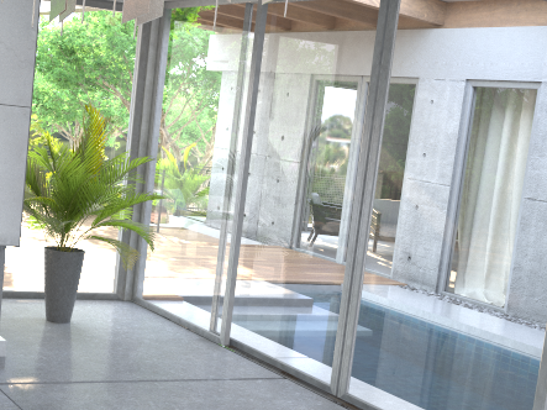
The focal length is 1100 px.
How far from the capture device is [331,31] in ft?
25.4

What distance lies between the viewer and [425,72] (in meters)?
6.86

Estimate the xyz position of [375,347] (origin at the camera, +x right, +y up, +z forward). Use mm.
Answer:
(660, -922, 7086)

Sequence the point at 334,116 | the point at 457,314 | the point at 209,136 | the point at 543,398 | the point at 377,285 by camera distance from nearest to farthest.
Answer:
the point at 543,398 < the point at 457,314 < the point at 377,285 < the point at 334,116 < the point at 209,136

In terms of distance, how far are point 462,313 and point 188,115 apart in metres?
3.75

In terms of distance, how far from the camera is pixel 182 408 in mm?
6646

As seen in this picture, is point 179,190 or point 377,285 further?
point 179,190

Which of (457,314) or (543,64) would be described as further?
(457,314)

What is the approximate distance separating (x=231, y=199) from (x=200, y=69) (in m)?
1.26

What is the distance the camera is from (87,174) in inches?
346

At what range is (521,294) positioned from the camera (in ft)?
19.8

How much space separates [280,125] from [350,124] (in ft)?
2.91

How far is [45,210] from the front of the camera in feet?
31.7

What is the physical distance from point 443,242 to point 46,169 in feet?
14.2

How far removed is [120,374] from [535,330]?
2.82 metres

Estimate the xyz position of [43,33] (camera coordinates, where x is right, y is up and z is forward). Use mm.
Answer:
(-1987, 1476, 9479)

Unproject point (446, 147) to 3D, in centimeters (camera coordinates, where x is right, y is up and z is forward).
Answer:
(102, 34, 664)

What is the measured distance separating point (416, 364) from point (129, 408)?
5.83 feet

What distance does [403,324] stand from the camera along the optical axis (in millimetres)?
6870

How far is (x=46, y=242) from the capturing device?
971 centimetres

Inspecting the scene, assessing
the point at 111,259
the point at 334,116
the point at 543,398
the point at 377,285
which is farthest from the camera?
the point at 111,259

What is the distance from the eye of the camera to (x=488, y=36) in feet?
21.0

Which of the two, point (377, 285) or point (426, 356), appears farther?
point (377, 285)
